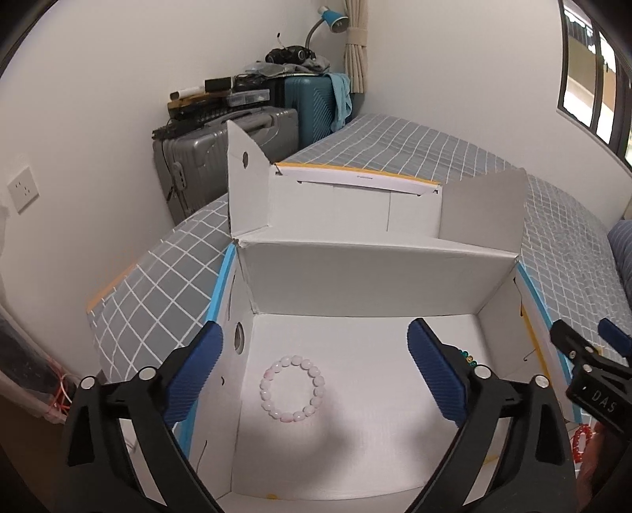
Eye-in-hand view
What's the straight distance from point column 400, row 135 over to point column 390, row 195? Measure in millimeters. Around 637 mm
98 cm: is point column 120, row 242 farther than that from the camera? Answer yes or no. No
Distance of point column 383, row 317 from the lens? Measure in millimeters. Around 301 mm
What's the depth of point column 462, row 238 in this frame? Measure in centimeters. Around 36.4 cm
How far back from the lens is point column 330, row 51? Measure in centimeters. Around 86.2 cm
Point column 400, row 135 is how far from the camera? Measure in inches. Around 34.7 in
